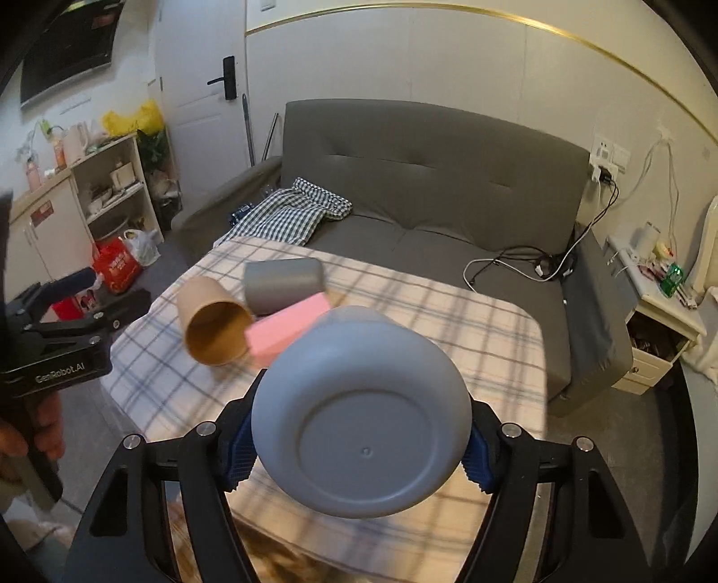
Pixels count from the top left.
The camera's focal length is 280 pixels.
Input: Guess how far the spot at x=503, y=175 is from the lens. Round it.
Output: 29 inches
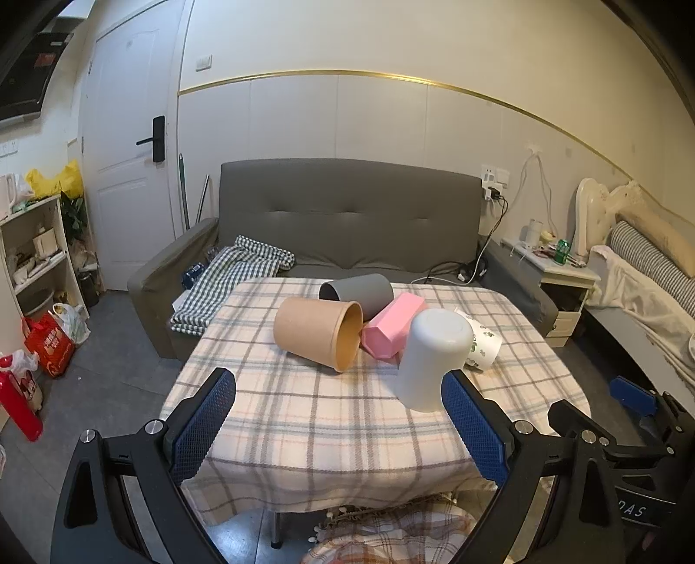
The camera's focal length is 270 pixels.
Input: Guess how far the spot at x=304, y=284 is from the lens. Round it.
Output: 21 inches
